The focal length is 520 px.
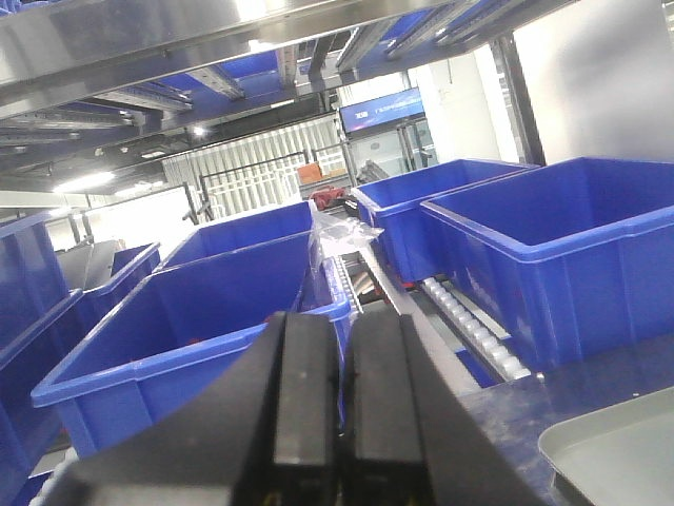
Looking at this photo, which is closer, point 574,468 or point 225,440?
point 225,440

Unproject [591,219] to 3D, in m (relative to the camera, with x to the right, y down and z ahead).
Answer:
(0.516, -0.016, 1.003)

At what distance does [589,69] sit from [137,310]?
1.033 meters

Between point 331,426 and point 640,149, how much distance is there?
1.119 m

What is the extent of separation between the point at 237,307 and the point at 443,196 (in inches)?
22.67

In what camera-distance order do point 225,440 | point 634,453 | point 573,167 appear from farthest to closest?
1. point 573,167
2. point 634,453
3. point 225,440

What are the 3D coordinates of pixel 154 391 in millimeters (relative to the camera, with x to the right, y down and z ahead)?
(-183, 177, 565)

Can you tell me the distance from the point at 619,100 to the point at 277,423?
114.2cm

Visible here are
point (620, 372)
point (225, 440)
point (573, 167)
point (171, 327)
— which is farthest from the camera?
point (171, 327)

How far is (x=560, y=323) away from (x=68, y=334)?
0.979m

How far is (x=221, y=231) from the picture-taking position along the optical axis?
1475mm

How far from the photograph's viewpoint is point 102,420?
574mm

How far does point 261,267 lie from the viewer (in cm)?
121.9

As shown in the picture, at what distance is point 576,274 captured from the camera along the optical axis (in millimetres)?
599

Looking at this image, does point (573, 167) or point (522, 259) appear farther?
point (573, 167)

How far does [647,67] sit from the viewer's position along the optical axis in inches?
37.59

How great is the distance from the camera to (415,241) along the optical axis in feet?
3.065

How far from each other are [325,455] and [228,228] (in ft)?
4.617

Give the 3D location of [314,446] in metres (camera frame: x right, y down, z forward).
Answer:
(-0.001, 0.033, 0.079)

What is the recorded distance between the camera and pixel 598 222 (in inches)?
39.28

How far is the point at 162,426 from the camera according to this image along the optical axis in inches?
2.95

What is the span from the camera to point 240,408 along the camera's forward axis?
0.081 m

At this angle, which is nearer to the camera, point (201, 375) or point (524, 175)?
point (201, 375)
